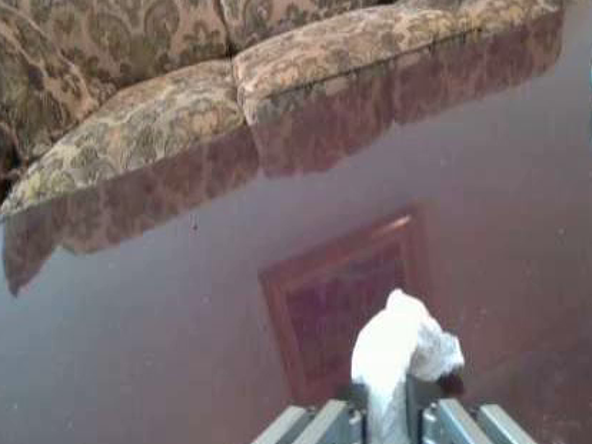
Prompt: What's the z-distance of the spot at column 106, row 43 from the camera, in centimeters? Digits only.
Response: 148.4

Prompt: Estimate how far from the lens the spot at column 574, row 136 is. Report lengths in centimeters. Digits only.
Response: 38.4

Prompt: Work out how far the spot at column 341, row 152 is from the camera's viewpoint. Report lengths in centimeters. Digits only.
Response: 49.4

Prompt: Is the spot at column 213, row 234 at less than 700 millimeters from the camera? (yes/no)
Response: yes

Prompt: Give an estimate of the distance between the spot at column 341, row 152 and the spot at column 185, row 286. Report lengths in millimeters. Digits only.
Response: 202

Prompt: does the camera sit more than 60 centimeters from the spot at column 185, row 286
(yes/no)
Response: no

